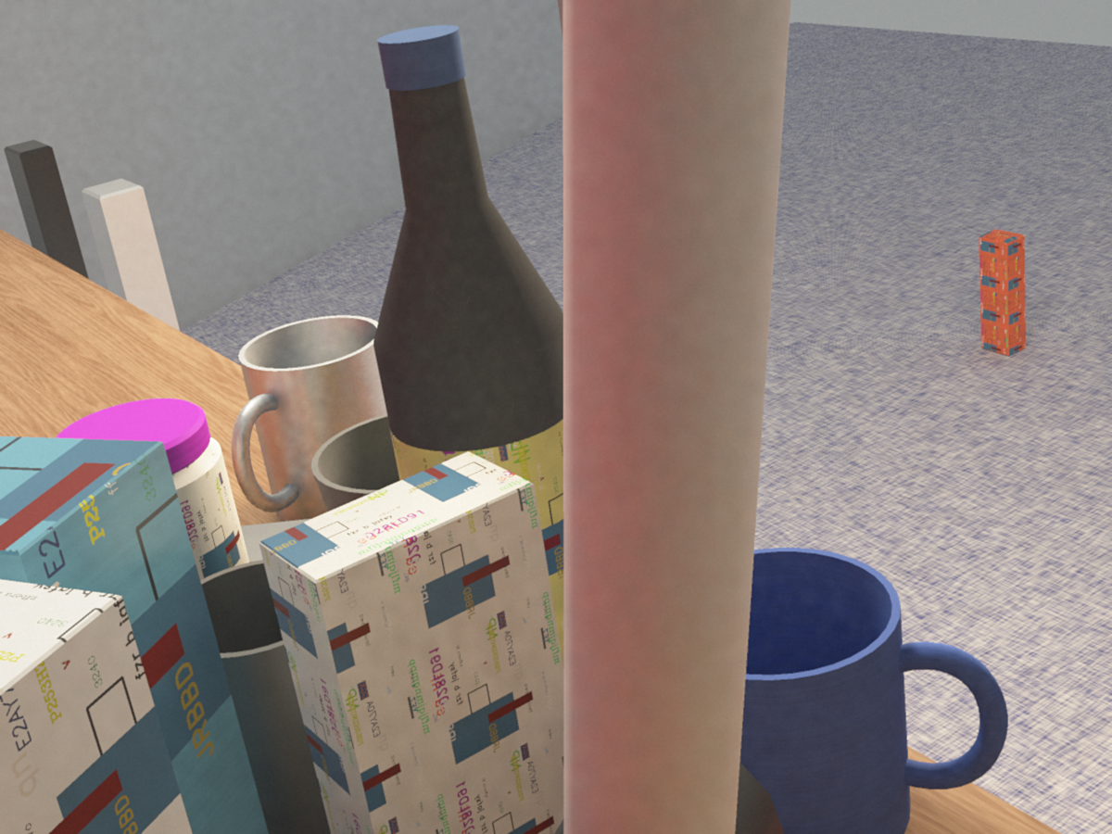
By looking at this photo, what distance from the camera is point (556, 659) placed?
540mm

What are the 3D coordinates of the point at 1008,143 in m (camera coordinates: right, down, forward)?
(1.354, -0.819, 4.460)

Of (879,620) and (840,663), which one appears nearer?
(840,663)

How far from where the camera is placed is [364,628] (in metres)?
0.485

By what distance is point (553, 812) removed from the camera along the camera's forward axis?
55.9cm

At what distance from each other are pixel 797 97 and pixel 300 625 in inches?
201.07

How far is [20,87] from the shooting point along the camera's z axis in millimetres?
3399

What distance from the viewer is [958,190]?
4.104m

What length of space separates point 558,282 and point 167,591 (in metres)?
3.417

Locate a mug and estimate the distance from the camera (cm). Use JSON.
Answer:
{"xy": [850, 705], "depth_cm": 51.8}

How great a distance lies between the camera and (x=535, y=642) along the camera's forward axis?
1.744 feet

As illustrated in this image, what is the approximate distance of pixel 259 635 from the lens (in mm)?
618

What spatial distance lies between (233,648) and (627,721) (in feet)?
1.058

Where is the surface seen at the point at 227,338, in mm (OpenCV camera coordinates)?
(-839, -200, 3809)

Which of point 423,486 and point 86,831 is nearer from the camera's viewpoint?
point 86,831

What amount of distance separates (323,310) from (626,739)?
3.645m

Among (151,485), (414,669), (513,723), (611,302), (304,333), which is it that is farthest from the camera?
(304,333)

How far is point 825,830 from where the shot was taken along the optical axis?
1.756 ft
